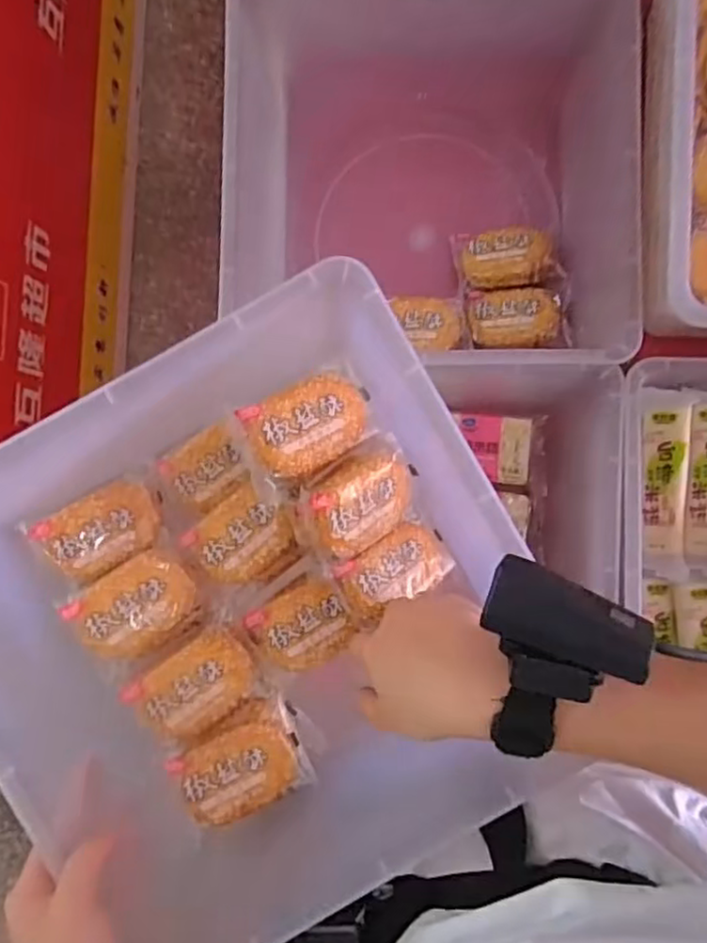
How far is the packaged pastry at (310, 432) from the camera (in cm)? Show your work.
Edges: (249, 457), (366, 399)
Actual span ~ 8.3 cm
Span in the image = sqrt((366 - 249)**2 + (457 - 399)**2) = 131 px
Focal length ~ 660 px
Depth = focal length * actual span / span in the image = 660 * 8.3 / 131 = 41.8 cm
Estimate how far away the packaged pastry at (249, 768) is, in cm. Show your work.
Edges: (179, 786), (297, 716)
Actual span ~ 9.2 cm
Span in the image = sqrt((297 - 179)**2 + (786 - 716)**2) = 137 px
Depth = focal length * actual span / span in the image = 660 * 9.2 / 137 = 44.3 cm
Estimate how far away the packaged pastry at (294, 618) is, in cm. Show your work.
Edges: (260, 656), (341, 597)
Actual span ~ 6.8 cm
Span in the image = sqrt((341 - 260)**2 + (656 - 597)**2) = 100 px
Depth = focal length * actual span / span in the image = 660 * 6.8 / 100 = 44.9 cm
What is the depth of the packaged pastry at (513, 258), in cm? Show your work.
Edges: (455, 262), (557, 252)
Actual span ~ 9.0 cm
Span in the image = sqrt((557 - 455)**2 + (262 - 252)**2) = 102 px
Depth = focal length * actual span / span in the image = 660 * 9.0 / 102 = 58.2 cm
